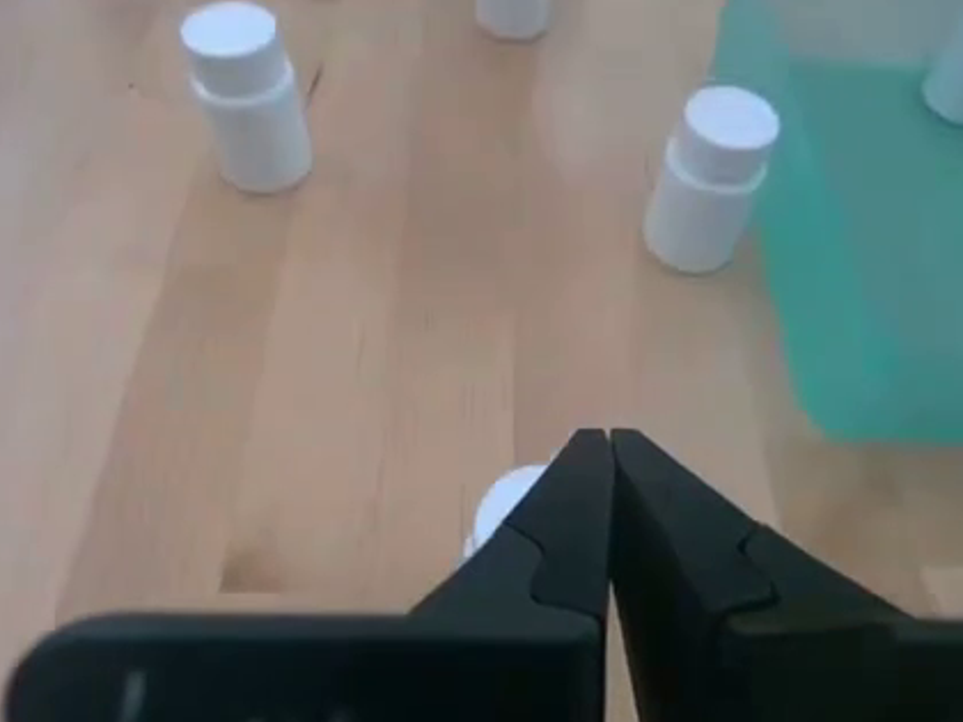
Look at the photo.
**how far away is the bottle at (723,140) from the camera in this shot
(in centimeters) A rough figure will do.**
Looks like 27 cm.

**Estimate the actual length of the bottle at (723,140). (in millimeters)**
That's around 74 mm.

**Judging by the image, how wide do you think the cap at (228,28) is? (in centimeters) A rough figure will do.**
I'd say 3 cm.

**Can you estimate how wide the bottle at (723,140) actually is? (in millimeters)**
35 mm wide.

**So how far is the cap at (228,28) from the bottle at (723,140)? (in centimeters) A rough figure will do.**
It comes to 19 cm.

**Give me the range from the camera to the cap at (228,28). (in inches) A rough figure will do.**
Around 11 in.

